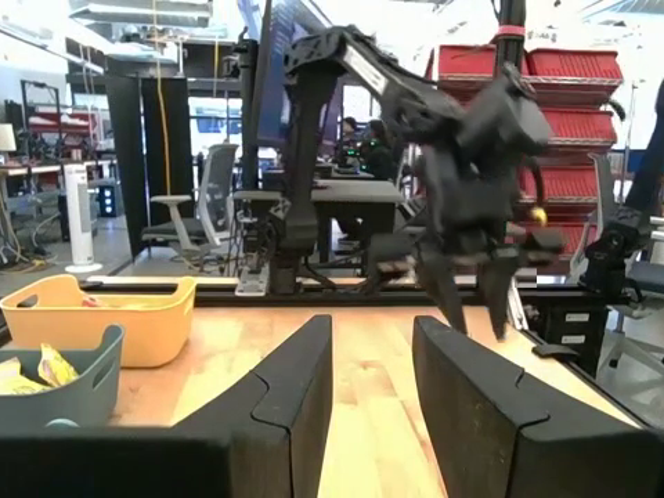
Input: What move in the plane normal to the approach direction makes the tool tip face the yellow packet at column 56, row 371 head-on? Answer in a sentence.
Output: The horizontal and vertical correction to target the yellow packet at column 56, row 371 is 274 mm to the left and 186 mm down.
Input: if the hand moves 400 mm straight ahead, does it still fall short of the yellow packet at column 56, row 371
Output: Nope
